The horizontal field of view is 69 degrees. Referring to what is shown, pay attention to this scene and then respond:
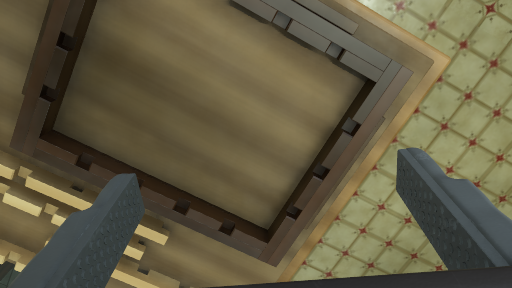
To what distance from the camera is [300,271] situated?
4.701 ft

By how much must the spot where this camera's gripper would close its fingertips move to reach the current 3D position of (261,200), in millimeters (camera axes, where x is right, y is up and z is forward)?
(1, -42, 224)

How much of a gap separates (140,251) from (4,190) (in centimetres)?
14.9

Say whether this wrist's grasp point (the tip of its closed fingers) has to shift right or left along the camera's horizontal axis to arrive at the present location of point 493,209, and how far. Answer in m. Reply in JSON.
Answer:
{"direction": "right", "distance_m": 0.065}

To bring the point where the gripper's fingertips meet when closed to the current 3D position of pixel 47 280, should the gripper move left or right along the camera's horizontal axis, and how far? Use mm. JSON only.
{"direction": "left", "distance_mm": 61}

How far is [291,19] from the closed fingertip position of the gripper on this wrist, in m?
0.181

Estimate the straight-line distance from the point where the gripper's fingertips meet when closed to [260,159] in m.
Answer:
0.207

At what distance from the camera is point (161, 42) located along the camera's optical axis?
32.9 cm

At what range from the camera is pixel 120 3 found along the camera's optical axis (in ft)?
1.043

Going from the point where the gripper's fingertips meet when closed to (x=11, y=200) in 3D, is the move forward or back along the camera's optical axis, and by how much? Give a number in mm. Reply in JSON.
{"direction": "forward", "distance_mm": 208}

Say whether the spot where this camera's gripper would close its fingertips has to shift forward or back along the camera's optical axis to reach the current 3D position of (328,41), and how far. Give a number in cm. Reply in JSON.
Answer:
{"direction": "forward", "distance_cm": 13.9}

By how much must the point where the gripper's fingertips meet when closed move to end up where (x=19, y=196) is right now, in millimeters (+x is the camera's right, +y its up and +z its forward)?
(-239, -36, 210)

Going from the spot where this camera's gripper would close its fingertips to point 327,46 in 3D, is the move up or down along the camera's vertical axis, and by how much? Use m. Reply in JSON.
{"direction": "up", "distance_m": 0.095}

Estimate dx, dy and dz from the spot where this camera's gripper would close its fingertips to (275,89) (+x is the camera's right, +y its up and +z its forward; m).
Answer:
(0.013, 0.066, 0.180)

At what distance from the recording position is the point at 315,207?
36.1 cm

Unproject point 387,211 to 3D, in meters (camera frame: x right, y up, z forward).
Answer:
(0.464, -0.238, 1.323)

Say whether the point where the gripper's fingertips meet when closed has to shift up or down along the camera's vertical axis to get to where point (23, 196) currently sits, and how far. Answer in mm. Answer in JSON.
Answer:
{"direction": "down", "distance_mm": 36}

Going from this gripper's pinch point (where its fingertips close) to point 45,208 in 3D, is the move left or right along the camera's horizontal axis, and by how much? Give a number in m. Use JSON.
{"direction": "left", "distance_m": 0.221}
